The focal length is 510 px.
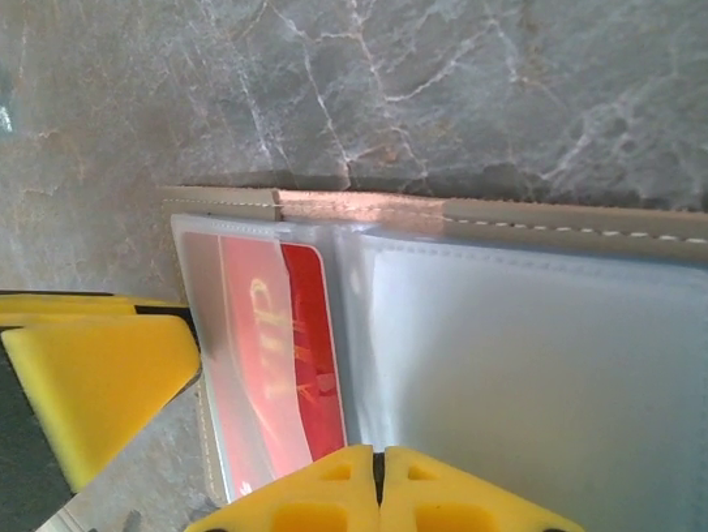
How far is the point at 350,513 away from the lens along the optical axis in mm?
67

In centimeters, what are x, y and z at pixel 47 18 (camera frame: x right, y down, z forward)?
(-10.2, -8.2, 17.7)

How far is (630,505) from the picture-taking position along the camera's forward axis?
6.7cm

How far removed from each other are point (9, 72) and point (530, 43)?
232 millimetres

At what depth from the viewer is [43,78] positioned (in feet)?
0.643

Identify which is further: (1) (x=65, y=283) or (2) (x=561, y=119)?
(1) (x=65, y=283)

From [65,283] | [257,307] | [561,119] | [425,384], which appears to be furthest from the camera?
[65,283]

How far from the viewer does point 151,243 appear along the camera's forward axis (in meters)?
0.170

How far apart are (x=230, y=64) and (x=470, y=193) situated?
0.215 feet

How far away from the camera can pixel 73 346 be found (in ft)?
0.351

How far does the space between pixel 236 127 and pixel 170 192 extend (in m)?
0.043

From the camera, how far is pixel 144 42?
0.450 feet

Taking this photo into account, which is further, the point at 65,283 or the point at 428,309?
the point at 65,283

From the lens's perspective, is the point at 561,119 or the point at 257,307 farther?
the point at 257,307

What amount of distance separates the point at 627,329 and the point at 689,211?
0.052ft

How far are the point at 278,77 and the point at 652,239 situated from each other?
0.076 metres

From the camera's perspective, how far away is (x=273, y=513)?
6.8 centimetres

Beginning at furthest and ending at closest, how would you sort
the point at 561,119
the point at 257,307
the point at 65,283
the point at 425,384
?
the point at 65,283, the point at 257,307, the point at 425,384, the point at 561,119

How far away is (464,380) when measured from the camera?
8.1cm

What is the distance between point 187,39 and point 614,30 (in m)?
0.098

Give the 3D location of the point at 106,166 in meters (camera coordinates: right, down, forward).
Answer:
(-0.084, -0.034, 0.178)

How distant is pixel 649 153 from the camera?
0.197 ft

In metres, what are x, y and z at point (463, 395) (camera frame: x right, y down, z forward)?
(0.018, 0.021, 0.082)
